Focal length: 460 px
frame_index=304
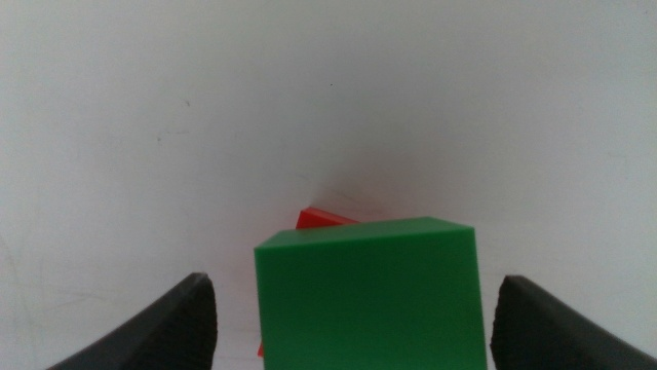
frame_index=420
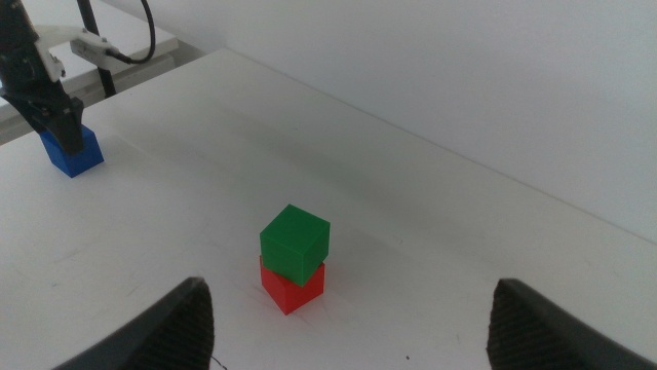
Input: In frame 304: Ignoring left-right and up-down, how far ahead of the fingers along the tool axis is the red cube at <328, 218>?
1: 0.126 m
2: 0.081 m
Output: 2
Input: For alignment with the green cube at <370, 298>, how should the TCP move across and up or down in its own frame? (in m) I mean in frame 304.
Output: Right by 0.003 m / up by 0.007 m.
